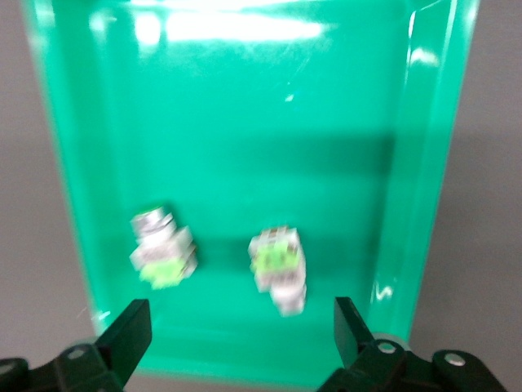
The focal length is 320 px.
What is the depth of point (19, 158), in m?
0.263
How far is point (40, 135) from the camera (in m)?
0.254
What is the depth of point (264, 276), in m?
0.242
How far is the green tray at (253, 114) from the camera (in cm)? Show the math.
Actual size ≈ 26.2 cm
Edges: (68, 193), (439, 193)
Apparent size = 439 − 68 = 371 px
Distance from the camera = focal length × actual size / apparent size = 320 × 26.2 / 371 = 22.6 cm
